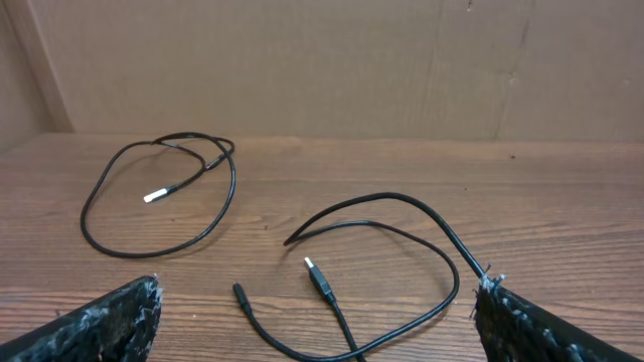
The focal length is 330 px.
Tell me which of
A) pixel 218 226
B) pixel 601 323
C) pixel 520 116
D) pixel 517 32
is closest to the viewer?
pixel 601 323

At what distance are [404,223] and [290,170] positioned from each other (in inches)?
7.84

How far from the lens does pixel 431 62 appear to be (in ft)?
1.827

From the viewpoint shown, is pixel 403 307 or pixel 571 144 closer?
pixel 403 307

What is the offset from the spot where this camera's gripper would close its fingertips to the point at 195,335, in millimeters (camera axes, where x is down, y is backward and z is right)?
(93, -171, -104)

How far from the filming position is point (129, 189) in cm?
45.9

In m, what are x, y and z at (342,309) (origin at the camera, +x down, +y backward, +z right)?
(0.113, -0.290, 0.017)

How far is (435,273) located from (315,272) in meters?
0.121

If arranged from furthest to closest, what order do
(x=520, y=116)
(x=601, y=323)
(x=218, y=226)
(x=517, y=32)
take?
(x=520, y=116) > (x=517, y=32) > (x=218, y=226) > (x=601, y=323)

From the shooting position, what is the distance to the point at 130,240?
0.365 metres

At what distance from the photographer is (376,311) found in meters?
0.288

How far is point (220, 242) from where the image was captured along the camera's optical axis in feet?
1.196

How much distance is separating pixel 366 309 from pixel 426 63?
43.6 cm

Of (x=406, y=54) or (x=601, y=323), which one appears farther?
(x=406, y=54)

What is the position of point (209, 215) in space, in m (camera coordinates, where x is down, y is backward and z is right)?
(0.043, -0.407, -0.141)

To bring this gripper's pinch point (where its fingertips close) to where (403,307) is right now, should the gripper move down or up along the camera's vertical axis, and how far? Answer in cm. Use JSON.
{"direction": "down", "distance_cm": 7.9}

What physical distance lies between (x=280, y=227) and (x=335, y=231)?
66 millimetres

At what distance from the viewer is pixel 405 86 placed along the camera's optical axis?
0.578 m

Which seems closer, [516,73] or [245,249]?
[245,249]

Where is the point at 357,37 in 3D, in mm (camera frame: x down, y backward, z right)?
(-239, -541, 57)

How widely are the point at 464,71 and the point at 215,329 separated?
54.3 cm

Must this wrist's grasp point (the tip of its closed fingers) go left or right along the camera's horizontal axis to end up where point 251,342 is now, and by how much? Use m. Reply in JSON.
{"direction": "left", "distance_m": 0.057}

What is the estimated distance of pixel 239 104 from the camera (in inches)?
23.62

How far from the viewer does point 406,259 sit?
0.342 metres

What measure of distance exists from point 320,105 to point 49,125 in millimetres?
531

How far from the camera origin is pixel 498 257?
13.61 inches

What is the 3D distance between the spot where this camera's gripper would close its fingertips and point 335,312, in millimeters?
206
